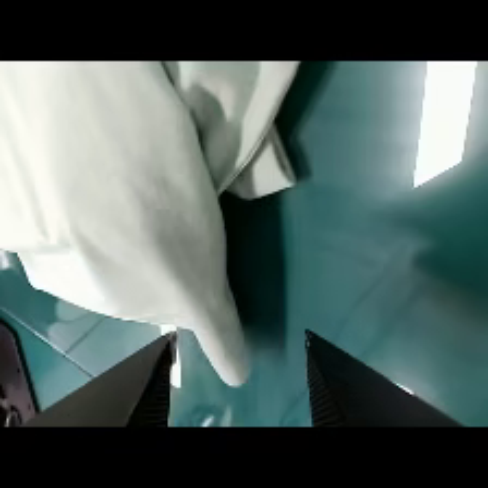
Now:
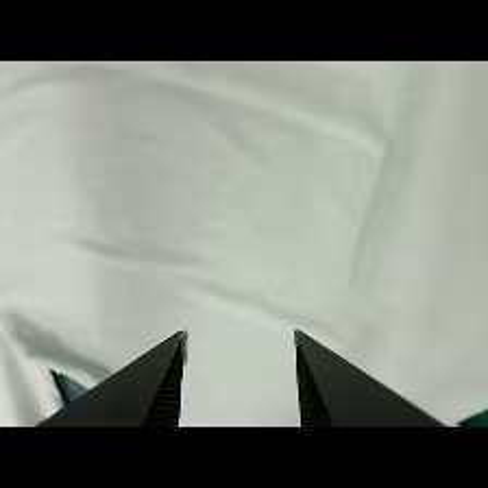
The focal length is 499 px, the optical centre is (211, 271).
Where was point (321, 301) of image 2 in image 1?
out of view
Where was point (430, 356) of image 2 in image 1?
out of view
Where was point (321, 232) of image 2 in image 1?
out of view
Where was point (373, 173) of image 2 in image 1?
out of view
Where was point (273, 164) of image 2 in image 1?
out of view
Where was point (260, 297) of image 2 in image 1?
out of view
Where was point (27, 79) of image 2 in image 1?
out of view
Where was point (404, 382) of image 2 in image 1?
out of view
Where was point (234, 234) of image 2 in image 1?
out of view
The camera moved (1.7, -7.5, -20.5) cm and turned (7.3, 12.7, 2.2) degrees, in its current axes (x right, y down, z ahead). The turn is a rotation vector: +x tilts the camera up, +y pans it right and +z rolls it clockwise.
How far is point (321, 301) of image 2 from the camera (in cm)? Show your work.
In image 1: out of view, so can't triangulate
Depth by eye ≈ 31.2 cm
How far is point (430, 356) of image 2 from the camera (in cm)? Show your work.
In image 1: out of view, so can't triangulate
Depth by eye ≈ 28.8 cm
